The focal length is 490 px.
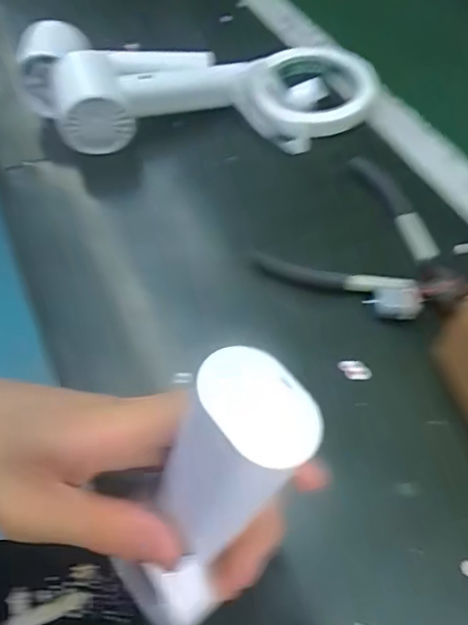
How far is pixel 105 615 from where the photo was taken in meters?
0.38

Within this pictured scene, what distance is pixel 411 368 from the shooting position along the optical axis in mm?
295

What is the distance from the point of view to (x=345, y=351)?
30.3 cm

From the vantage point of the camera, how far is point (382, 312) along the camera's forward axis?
12.32 inches

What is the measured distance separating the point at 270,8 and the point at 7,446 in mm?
606

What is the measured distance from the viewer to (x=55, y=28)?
0.40m

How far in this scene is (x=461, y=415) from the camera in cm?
27.9

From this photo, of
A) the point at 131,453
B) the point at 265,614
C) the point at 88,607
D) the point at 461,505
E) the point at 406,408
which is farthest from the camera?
the point at 88,607

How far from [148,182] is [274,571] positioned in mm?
331

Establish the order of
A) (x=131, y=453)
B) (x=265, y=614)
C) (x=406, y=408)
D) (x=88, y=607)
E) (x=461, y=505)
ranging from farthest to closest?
(x=88, y=607) → (x=406, y=408) → (x=461, y=505) → (x=265, y=614) → (x=131, y=453)

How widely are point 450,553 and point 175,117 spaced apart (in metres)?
0.36

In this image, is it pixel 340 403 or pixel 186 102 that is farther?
pixel 186 102

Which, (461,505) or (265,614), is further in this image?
(461,505)

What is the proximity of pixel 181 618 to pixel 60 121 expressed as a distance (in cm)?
37.1

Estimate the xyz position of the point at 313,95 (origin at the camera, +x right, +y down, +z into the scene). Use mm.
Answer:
(66, -181, 410)

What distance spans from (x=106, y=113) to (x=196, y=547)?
30.6 cm

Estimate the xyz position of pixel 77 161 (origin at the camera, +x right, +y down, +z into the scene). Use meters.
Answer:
(-0.133, -0.128, 0.418)

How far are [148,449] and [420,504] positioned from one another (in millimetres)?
165

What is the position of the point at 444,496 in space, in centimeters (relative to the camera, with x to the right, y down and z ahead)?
(11.1, 9.7, 26.1)

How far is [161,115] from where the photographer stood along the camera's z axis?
1.349 ft

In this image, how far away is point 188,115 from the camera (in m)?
0.41

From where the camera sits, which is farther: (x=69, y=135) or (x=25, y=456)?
(x=69, y=135)

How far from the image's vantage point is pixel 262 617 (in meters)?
0.23
